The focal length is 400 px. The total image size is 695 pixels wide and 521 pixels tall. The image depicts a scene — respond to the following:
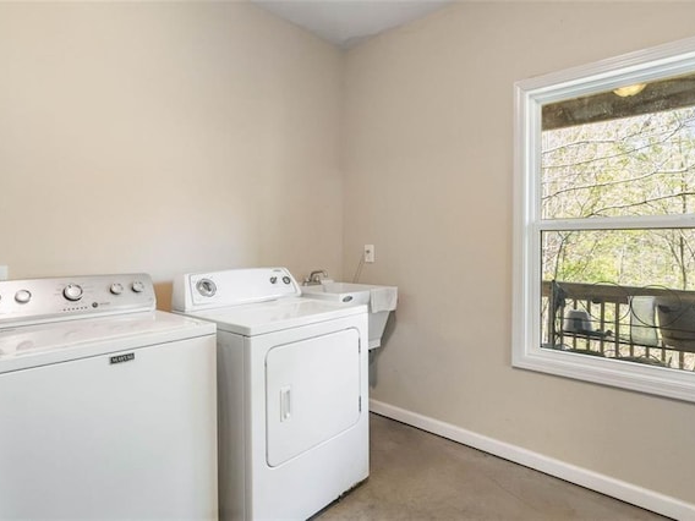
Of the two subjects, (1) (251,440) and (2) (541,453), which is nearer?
(1) (251,440)

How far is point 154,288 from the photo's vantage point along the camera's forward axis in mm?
2013

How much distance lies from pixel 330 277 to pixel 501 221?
1237 mm

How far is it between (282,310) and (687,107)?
6.48 feet

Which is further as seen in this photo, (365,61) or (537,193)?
(365,61)

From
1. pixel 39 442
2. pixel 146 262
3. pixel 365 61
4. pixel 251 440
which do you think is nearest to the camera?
pixel 39 442

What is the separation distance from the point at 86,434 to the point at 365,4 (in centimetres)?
250

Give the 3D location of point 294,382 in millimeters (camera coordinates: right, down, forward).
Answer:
(-211, 483, 1604)

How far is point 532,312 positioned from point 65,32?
8.37ft

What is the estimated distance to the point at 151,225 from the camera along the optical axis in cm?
200

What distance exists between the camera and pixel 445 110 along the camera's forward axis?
94.2 inches

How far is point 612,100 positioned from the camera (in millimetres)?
1929

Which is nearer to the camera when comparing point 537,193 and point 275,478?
point 275,478

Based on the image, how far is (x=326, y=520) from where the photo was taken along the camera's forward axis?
5.62ft

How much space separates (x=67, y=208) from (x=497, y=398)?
2.32m

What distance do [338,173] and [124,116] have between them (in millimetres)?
1440

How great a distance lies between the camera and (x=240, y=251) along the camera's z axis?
2387mm

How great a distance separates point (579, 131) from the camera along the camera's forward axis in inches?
79.7

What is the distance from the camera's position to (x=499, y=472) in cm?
205

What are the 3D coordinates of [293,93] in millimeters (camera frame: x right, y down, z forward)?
(-354, -1088, 2636)

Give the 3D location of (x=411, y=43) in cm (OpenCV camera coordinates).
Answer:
(40, -136, 253)

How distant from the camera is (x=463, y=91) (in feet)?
7.61

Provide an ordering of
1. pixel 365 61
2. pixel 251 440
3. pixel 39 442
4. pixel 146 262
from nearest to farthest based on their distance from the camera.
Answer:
pixel 39 442 < pixel 251 440 < pixel 146 262 < pixel 365 61
